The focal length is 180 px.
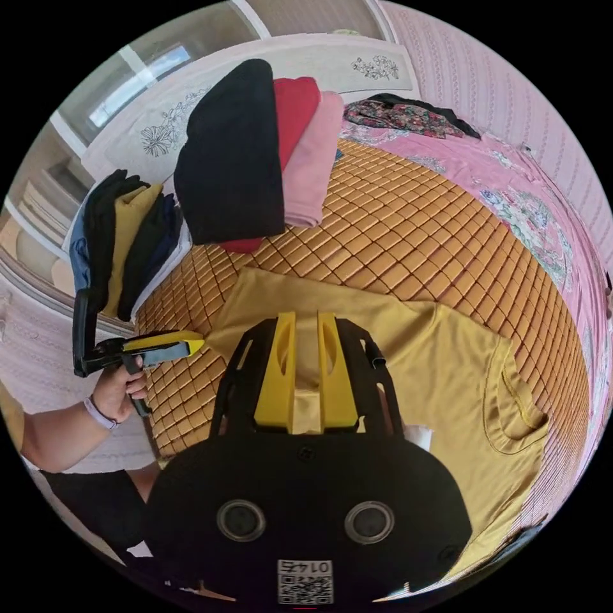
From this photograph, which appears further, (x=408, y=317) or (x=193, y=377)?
(x=193, y=377)

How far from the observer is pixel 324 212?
277mm

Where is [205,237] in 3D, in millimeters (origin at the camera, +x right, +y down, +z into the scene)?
(-172, -126, 257)

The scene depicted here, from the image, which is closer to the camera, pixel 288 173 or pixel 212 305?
pixel 288 173

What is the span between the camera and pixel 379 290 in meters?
0.21

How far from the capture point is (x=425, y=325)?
18.2 centimetres

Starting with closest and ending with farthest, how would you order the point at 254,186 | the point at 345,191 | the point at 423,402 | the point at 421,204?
the point at 423,402, the point at 254,186, the point at 421,204, the point at 345,191

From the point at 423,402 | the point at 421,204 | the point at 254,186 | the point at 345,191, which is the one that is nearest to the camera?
the point at 423,402

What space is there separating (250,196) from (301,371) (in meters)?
0.23

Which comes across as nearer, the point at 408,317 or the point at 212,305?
the point at 408,317

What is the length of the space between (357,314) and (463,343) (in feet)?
0.45

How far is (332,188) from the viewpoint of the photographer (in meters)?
0.30

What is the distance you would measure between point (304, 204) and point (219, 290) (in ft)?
0.63

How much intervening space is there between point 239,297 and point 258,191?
0.508ft

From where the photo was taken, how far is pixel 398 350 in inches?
7.21

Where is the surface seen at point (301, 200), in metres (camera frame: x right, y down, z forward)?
(-0.009, -0.162, 0.229)

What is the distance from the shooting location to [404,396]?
0.17 metres

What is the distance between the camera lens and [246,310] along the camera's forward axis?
9.87 inches

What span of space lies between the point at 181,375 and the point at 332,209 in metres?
0.38

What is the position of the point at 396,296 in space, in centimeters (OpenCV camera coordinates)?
(11.0, -2.1, 20.4)

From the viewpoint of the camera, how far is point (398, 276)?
209mm

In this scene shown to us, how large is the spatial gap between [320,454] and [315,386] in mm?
156

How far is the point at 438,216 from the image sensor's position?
22.2 centimetres
